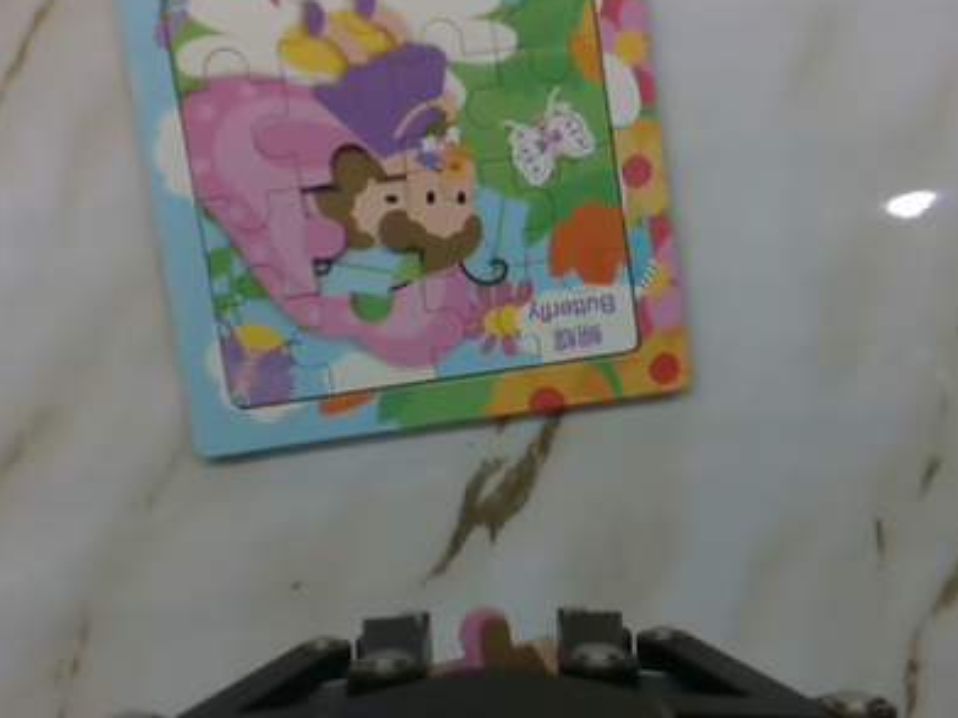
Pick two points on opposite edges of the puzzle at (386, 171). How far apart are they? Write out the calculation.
Physical span ≈ 14.7 cm
Edges: (154, 204), (658, 133)
Apparent span = √((658 - 154)² + (204 - 133)²) = 509 px
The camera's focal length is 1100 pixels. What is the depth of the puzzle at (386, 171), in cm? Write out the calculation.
Depth = focal length × physical span / apparent span = 1100 × 14.7 / 509 = 31.8 cm
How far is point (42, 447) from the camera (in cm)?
32.8
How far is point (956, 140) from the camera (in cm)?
32.7
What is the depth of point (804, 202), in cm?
32.7
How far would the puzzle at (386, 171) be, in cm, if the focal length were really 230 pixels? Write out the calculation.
Depth = focal length × physical span / apparent span = 230 × 14.7 / 509 = 6.6 cm
